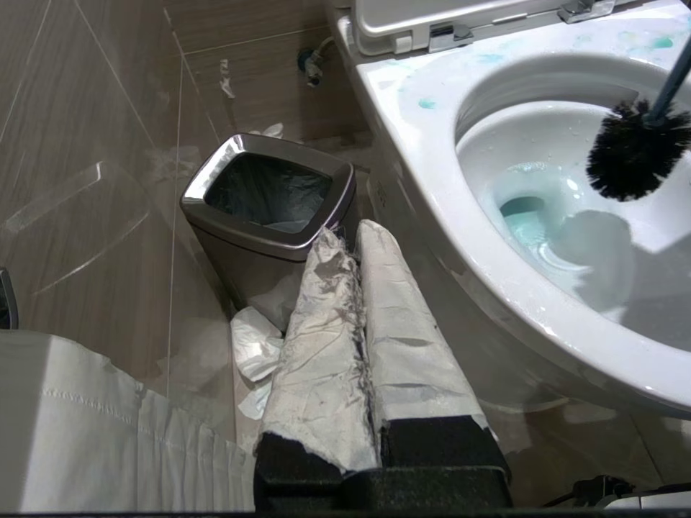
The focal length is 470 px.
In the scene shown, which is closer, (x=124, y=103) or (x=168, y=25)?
(x=124, y=103)

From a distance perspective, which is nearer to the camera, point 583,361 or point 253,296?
point 583,361

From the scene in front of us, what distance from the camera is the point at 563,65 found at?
556 millimetres

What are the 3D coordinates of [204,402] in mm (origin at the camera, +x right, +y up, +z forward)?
(-175, -179, 579)

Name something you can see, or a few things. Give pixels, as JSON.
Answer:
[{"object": "toilet brush", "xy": [638, 151]}]

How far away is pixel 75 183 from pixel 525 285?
0.382 meters

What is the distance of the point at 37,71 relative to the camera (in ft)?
1.176

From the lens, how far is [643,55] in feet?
1.757

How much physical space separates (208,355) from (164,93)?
0.415 m

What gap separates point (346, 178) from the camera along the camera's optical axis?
650 millimetres

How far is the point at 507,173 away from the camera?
0.606 m

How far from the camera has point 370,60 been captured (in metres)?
0.593

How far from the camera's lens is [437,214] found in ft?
1.491

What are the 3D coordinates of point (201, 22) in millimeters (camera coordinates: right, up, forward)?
(-274, 450, 888)

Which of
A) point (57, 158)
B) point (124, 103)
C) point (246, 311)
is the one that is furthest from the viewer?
point (246, 311)

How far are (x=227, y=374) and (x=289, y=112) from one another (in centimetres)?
62.3

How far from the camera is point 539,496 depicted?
633 mm

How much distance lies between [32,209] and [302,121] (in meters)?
0.836
